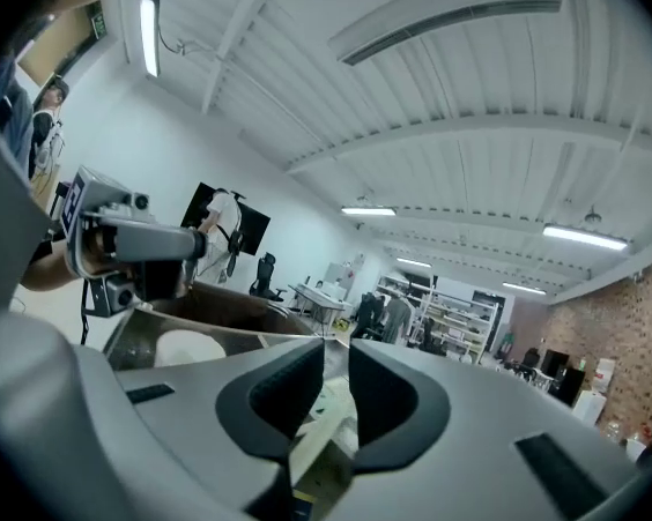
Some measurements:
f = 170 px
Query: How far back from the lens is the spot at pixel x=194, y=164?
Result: The estimated depth of the spot at pixel x=194, y=164 from the camera is 210.2 cm.
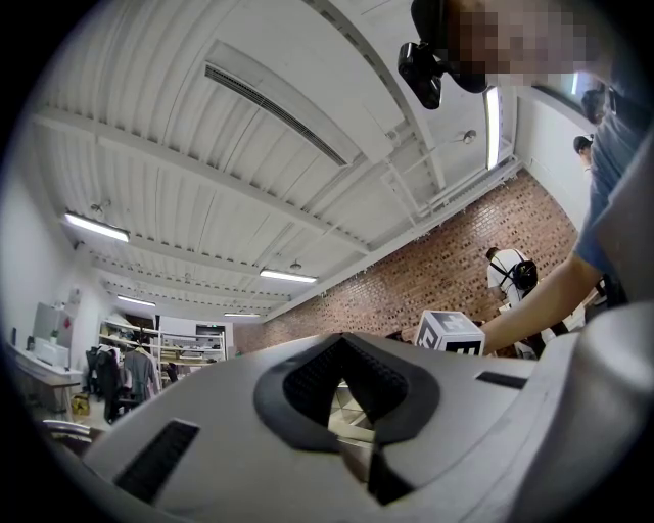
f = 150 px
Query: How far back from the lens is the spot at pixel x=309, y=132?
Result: The estimated depth of the spot at pixel x=309, y=132 from the camera is 100.3 cm.
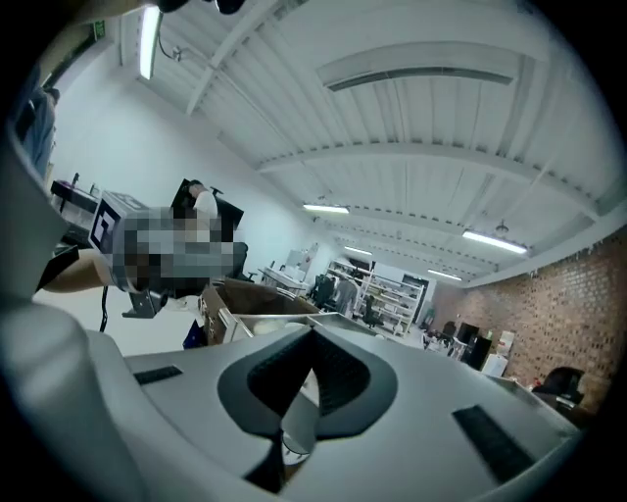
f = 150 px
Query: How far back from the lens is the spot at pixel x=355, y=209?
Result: The estimated depth of the spot at pixel x=355, y=209 from the camera is 324.6 cm.
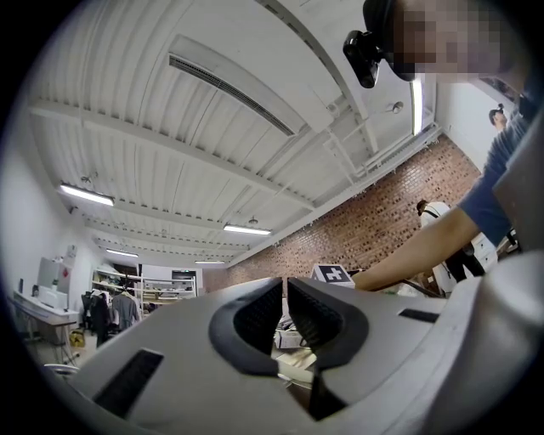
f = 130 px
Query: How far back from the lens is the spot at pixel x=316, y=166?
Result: The estimated depth of the spot at pixel x=316, y=166 from the camera is 210.8 cm.
